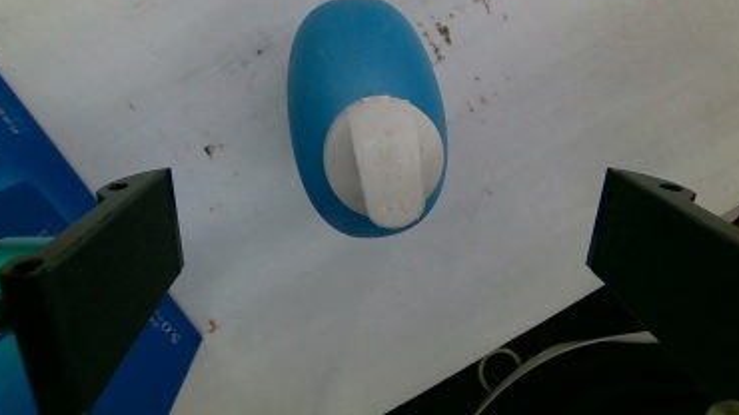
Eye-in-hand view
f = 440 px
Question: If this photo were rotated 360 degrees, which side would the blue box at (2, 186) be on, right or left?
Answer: left

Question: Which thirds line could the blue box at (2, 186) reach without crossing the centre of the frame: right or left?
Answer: left

